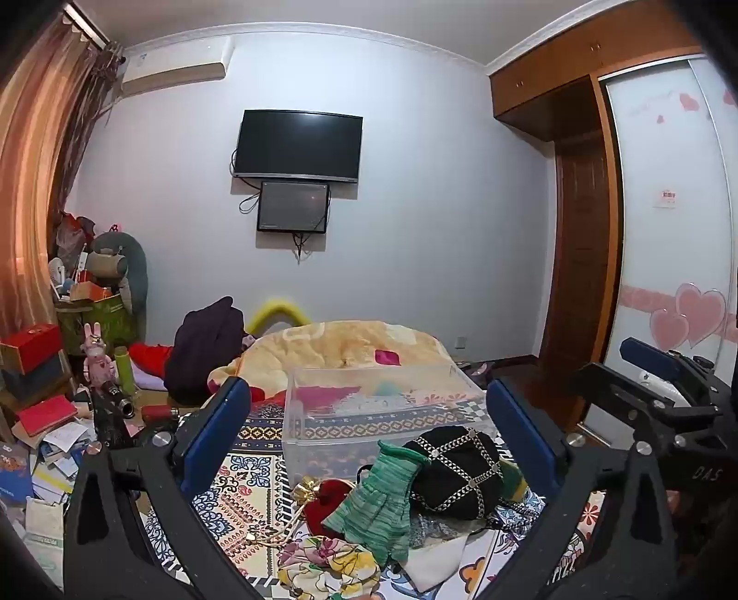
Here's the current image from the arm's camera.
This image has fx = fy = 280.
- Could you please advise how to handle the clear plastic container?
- Grip the rim gently, avoiding cracks
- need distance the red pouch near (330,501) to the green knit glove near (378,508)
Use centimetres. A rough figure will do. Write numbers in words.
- Six centimetres
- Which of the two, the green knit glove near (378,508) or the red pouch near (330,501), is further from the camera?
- The red pouch
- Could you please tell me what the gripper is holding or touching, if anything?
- The gripper doesn't appear to be holding anything.
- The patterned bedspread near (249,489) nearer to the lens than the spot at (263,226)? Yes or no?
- Yes
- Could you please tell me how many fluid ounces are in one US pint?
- 16 US fluid ounces
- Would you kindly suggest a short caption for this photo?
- Cluttered bedroom seen between gripper jaws
